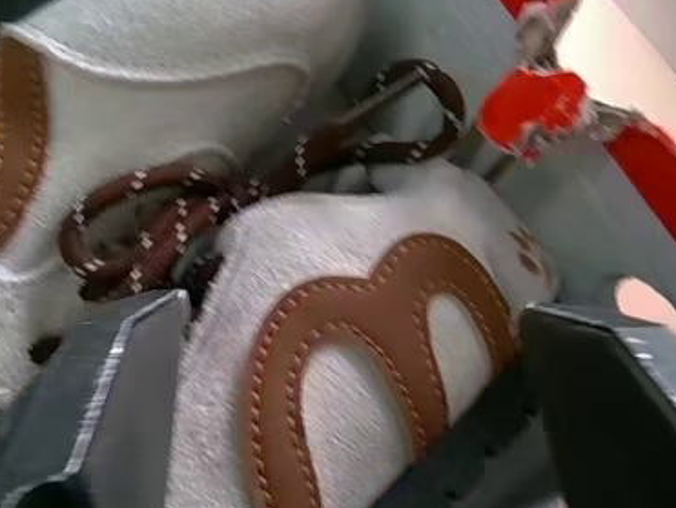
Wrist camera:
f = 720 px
| the shoes at (345, 375) depth value | 118 millimeters |
| measured depth of the spot at pixel (235, 476) | 107 millimeters |
| the spot at pixel (192, 230) observed depth | 129 millimeters |
